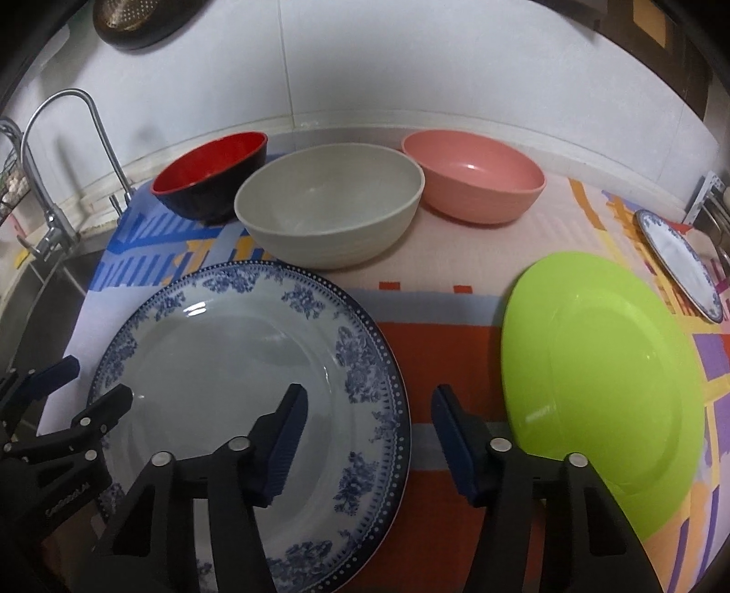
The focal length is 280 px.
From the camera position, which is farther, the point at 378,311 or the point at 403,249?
the point at 403,249

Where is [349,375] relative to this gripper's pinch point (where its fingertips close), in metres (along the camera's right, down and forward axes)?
(-0.011, -0.006, 0.010)

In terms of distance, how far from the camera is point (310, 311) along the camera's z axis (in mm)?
161

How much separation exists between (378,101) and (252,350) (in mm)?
295

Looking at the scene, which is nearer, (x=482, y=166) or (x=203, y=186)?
(x=203, y=186)

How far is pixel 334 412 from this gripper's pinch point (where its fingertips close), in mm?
22

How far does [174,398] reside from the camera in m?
0.14

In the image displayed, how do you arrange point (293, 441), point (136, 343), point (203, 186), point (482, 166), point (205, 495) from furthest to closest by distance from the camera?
point (482, 166)
point (203, 186)
point (136, 343)
point (293, 441)
point (205, 495)

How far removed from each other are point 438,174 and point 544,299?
11.1 centimetres

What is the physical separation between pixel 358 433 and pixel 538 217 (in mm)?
259

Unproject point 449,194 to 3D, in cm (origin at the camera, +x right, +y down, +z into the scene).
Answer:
(5.8, -8.7, 18.6)

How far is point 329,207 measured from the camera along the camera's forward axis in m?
0.22

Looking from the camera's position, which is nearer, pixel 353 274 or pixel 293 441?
pixel 293 441

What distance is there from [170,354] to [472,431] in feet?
0.61

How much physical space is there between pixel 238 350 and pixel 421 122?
0.31 meters

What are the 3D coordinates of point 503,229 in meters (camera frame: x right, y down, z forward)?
(0.119, -0.075, 0.221)

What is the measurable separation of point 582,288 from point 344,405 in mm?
188

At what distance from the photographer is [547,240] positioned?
0.707 feet

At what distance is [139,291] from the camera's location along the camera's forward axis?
0.637 feet

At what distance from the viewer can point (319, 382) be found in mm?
142

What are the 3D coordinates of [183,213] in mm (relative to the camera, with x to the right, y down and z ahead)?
(-164, -89, 197)

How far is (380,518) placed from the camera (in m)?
0.10

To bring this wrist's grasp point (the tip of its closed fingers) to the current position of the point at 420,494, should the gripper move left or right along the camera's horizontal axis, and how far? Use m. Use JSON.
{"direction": "right", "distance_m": 0.023}

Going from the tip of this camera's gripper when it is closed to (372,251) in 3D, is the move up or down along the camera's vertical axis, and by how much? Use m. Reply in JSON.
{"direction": "up", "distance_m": 0.074}

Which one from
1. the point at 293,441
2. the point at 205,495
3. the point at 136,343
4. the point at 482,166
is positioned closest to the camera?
the point at 205,495

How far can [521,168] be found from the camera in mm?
214

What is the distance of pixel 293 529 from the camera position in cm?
9.6
